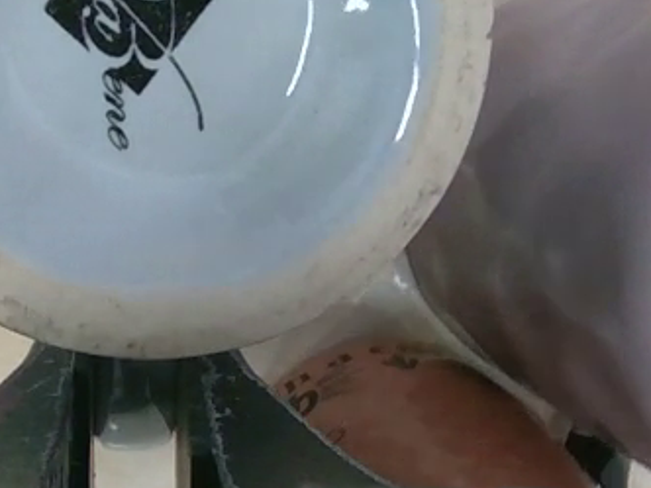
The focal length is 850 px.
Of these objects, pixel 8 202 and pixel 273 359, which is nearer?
pixel 8 202

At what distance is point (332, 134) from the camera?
87 millimetres

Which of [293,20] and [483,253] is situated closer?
[293,20]

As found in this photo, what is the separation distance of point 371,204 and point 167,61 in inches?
0.99

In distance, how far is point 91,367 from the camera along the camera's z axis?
0.343 feet

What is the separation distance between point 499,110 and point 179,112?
3.27 inches

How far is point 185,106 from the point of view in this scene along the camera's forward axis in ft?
0.279

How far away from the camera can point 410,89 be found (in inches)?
3.40

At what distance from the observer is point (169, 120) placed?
8.5 cm

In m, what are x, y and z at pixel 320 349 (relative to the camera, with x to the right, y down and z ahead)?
(-0.002, 0.023, 0.188)

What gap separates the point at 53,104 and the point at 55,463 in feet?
0.115

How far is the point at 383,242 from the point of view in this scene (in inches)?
3.48

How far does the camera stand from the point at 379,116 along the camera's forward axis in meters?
0.087

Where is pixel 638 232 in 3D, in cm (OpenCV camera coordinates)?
(3.8, -0.2, 11.3)

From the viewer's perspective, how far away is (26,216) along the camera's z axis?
0.080m

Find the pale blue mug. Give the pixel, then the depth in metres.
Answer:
(142,16), 0.083 metres

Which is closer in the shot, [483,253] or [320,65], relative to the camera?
[320,65]

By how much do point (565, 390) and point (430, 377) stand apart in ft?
0.118
